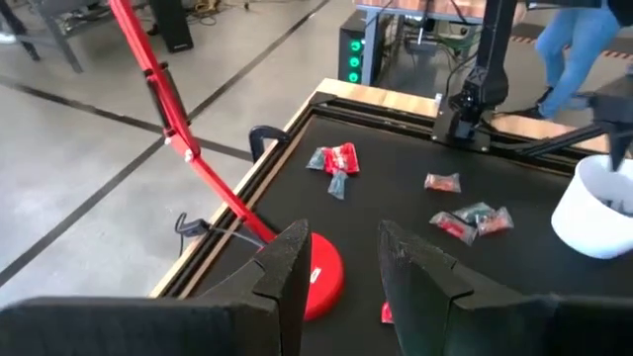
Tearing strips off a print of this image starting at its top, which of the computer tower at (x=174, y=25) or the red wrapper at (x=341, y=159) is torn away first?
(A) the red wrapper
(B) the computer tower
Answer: (B)
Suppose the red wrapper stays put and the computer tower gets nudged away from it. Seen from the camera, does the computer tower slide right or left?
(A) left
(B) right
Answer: (A)
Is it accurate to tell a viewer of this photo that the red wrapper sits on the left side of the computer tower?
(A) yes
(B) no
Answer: (B)
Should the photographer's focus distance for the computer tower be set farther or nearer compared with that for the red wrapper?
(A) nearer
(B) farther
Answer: (B)
